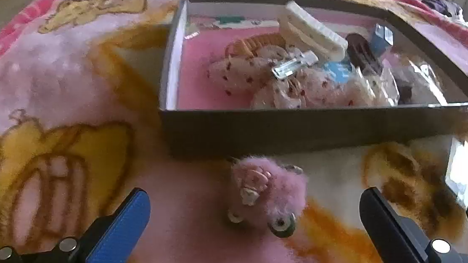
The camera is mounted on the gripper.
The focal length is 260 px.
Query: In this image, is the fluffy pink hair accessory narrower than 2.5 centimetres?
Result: No
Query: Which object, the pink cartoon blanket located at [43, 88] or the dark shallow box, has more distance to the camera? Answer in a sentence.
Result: The more distant is the pink cartoon blanket.
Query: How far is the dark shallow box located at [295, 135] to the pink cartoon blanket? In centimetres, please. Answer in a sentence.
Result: They're about 22.9 centimetres apart.
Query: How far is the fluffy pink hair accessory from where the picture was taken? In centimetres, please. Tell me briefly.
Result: Maybe 11.1 centimetres.
